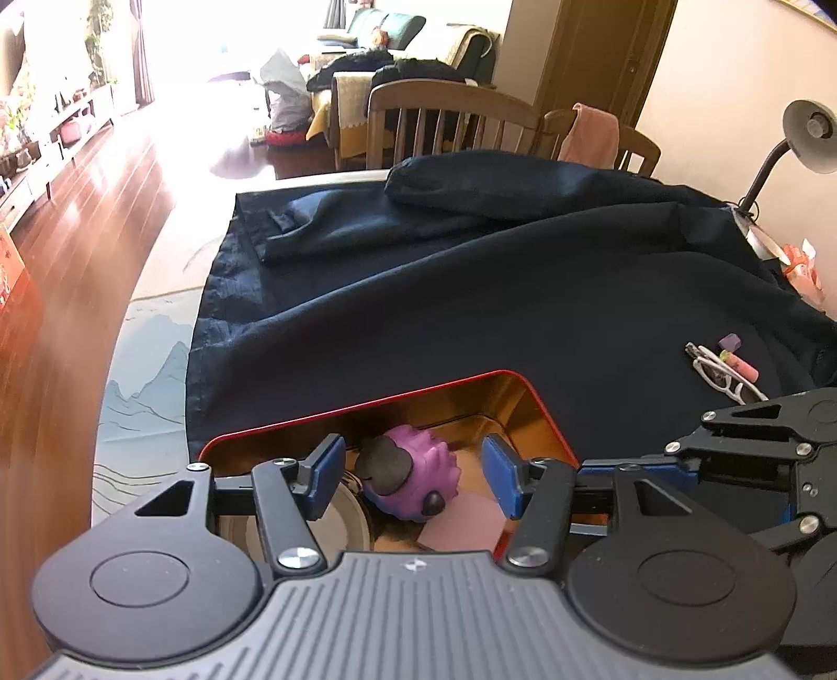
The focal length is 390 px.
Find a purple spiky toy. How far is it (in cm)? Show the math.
Position in the image: (418, 479)
Edge pixels: (363, 494), (455, 455)
Size in pixels = √((455 - 363)² + (494 - 455)²) = 100 px
Physical size ≈ 5.0 cm
Depth = focal length × physical size / size in pixels = 390 × 5.0 / 100 = 19.5 cm
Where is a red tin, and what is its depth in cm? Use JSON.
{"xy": [544, 412], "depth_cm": 20.5}
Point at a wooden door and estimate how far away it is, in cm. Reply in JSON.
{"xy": [601, 57], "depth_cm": 166.9}
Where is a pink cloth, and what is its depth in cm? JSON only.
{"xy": [597, 131], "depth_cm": 88.4}
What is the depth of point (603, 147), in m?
0.920
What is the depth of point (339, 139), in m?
1.673
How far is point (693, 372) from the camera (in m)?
0.328
